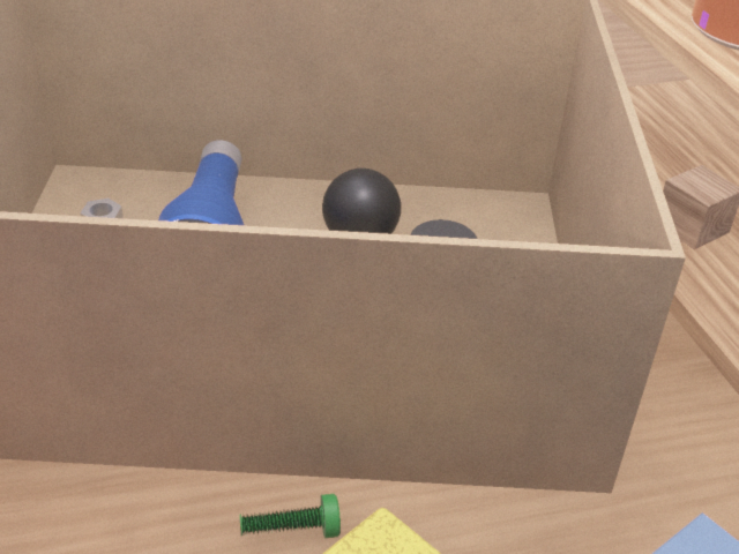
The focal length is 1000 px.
Operator: What's the depth to the cube near [701, 206]? I need it in metres. Answer in JSON.
Robot: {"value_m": 0.706}
Operator: which one closer to camera, the ball near [361, 203] or the surface at [218, 324]? Answer in JSON.
Robot: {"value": "surface at [218, 324]"}
Operator: the depth at the bolt near [298, 518]? I need it in metres. Answer in JSON.
Robot: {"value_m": 0.527}
Operator: Tell me the distance from the viewpoint to the surface at [550, 136]. I need it in metres. Answer in JSON.
Robot: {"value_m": 0.762}
Operator: Tell me the distance between the cube near [701, 206] and the ball near [361, 203]. I need it in metres. Answer in JSON.
Robot: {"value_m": 0.239}
Operator: Need depth of the surface at [598, 474] from the camera. I need it in metres. Answer in JSON.
Robot: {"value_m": 0.559}
